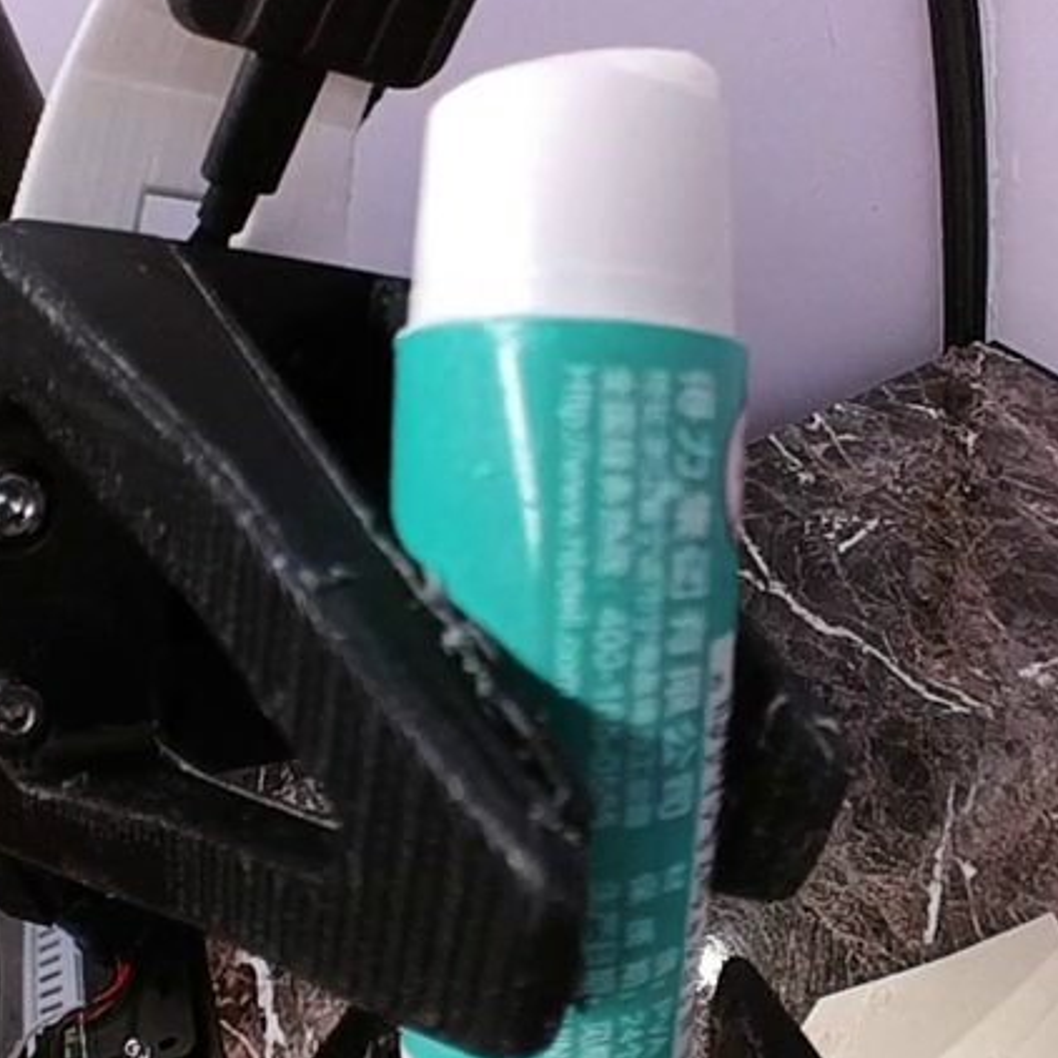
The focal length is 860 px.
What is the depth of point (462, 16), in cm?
8.9
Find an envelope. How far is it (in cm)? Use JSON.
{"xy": [1004, 1049], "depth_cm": 28.1}
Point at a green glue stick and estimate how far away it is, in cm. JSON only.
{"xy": [570, 359], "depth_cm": 4.5}
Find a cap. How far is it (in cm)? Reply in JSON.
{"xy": [575, 169], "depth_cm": 4.5}
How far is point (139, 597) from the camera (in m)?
0.076
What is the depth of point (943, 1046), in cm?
29.0
